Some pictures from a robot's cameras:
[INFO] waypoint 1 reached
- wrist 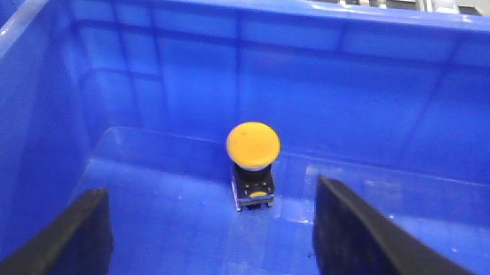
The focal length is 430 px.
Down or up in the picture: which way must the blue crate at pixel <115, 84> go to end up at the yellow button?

down

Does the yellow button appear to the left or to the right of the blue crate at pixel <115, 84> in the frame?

right

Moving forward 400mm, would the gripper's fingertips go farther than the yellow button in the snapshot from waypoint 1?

yes

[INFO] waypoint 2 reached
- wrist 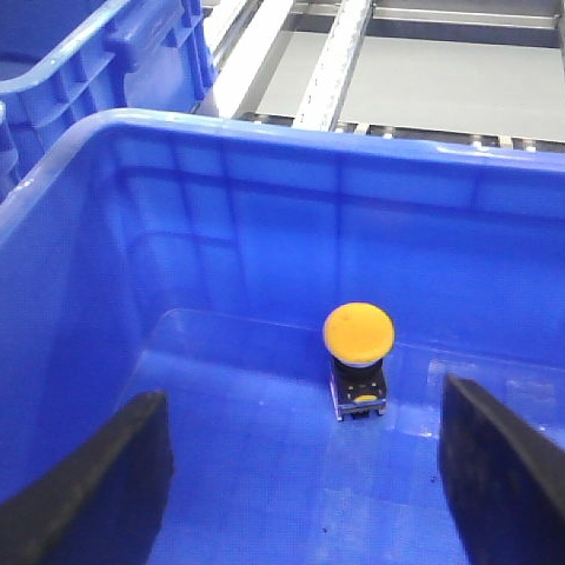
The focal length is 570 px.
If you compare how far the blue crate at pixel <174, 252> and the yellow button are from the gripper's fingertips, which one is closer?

yellow button

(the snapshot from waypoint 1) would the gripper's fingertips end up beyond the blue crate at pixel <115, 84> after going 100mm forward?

no

